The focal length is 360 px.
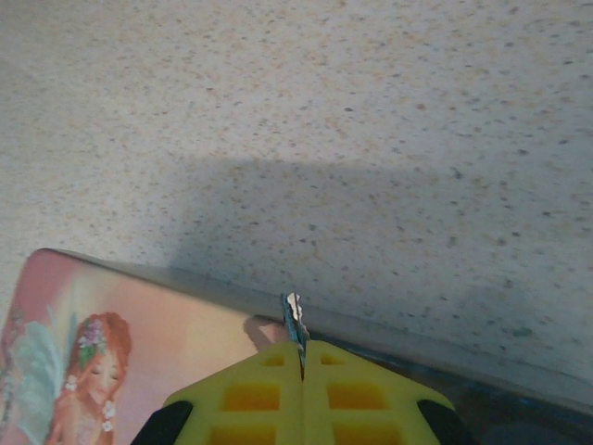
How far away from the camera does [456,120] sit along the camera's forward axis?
178 mm

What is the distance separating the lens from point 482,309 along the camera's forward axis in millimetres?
157

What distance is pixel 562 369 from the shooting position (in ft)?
0.46

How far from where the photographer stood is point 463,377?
0.318ft

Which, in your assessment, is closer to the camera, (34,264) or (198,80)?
(34,264)

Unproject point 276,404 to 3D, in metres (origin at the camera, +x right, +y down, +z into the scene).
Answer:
(-0.004, 0.035, 0.071)

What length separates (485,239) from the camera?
16.2cm

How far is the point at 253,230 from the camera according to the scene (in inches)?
8.61

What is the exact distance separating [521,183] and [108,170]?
0.944ft

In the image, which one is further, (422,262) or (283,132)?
(283,132)

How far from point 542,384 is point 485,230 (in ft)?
0.22

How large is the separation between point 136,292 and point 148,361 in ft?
0.09

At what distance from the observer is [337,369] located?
0.07m

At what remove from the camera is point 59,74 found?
0.36 meters

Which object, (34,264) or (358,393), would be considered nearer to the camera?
(358,393)

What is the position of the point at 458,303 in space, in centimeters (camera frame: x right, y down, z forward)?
(7.2, 3.5, 16.2)

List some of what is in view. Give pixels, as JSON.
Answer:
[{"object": "key", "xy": [295, 320]}]

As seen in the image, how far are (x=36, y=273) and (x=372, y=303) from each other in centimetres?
15.8
